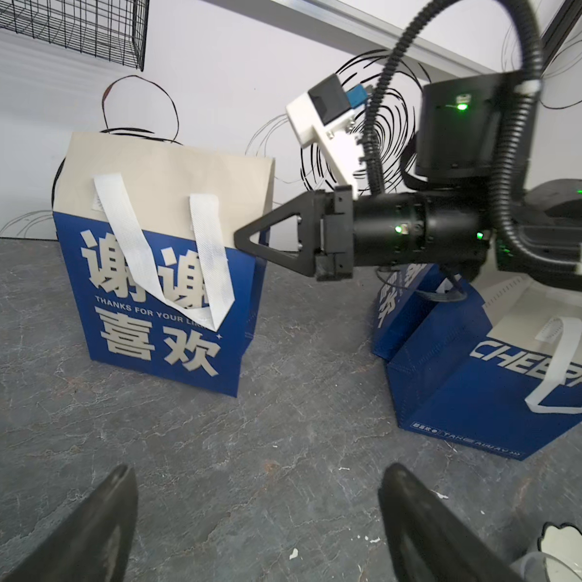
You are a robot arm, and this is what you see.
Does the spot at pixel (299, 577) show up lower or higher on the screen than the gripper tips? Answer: lower
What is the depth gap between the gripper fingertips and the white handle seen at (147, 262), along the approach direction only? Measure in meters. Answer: 0.230
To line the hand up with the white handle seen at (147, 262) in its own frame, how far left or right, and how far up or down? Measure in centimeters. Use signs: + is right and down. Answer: -10.6, 2.8
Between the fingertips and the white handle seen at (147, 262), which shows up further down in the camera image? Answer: the fingertips
